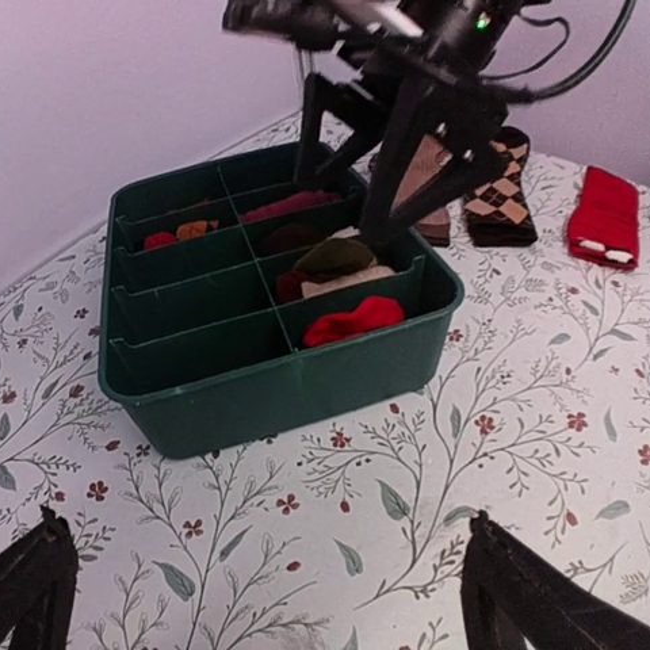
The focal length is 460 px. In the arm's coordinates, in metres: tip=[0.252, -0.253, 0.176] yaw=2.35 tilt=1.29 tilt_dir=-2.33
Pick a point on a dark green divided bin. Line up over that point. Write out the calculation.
Dark green divided bin: pixel (165, 341)
Where the gripper would land: (306, 647)
Gap right in the image ≈ -0.080 m
Gap up in the image ≈ 0.178 m
Image right, in the arm's axes = (cos(yaw), sin(yaw)) = (cos(2.35), sin(2.35)) = (-0.703, 0.711)
Image up, in the arm's axes = (-sin(yaw), cos(yaw)) = (-0.711, -0.703)
Move = gap right × image right + gap up × image up = -0.080 × (-0.703, 0.711) + 0.178 × (-0.711, -0.703) = (-0.070, -0.182) m
New position = tip + move = (0.252, -0.253) + (-0.070, -0.182) = (0.182, -0.435) m
Distance to move = √((-0.070)² + (-0.182)²) = 0.195 m
Lined up already (within 0.02 m)? 0.195 ≥ 0.02, so no
